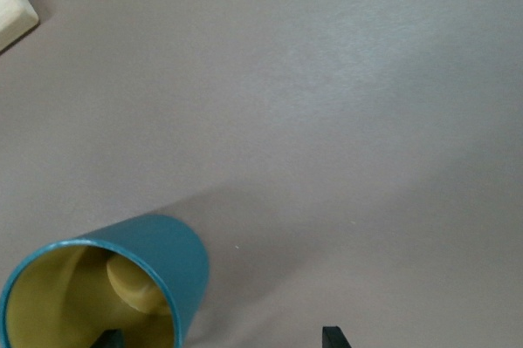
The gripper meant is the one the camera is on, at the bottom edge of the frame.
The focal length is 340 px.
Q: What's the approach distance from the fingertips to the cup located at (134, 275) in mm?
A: 63 mm.
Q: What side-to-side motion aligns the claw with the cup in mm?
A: 63 mm to the left.
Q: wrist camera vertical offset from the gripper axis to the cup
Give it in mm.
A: 10 mm up.
